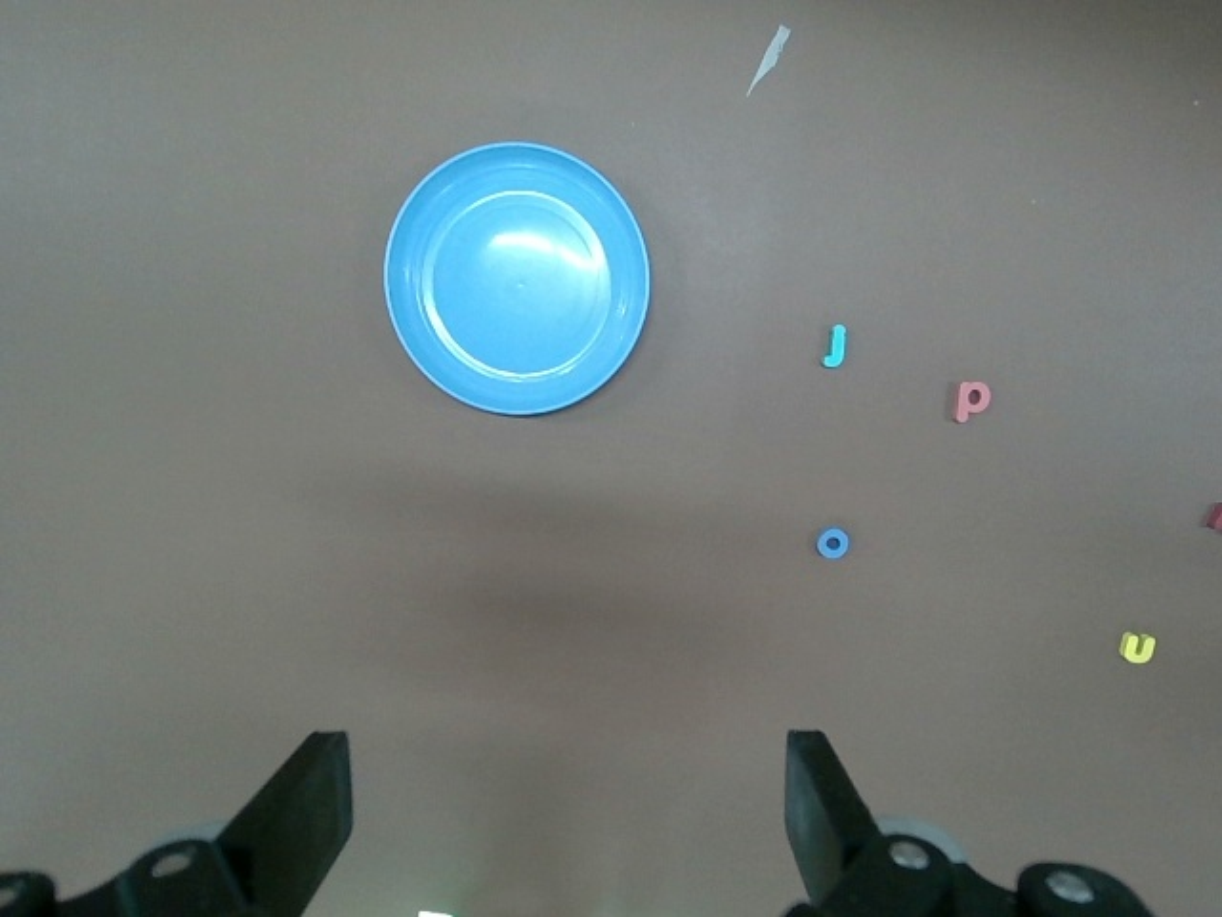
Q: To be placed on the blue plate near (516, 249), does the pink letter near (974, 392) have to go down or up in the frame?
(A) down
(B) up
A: (B)
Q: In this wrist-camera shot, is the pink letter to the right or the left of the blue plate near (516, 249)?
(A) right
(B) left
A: (A)
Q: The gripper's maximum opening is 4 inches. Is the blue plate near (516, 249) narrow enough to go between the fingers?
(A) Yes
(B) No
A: (B)
